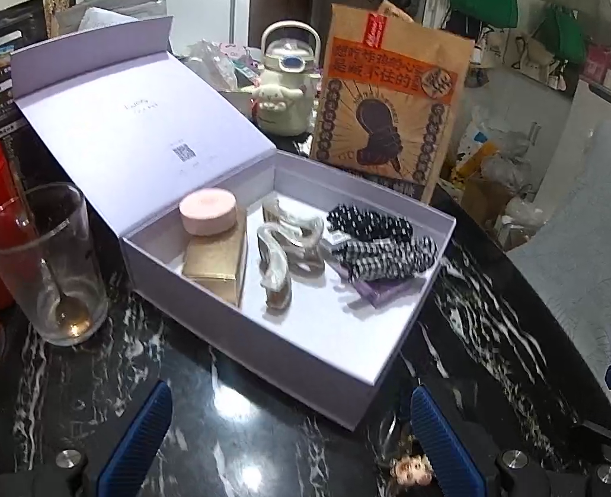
Between the spot at (82, 432) and the gold rectangular case at (216, 264), the distance is 16 cm.
Relative to the camera, the spoon at (50, 264) sits at a depth of 20 cm.
The segment joining the spoon at (50, 264) and the spot at (321, 477) has a length of 22 cm.
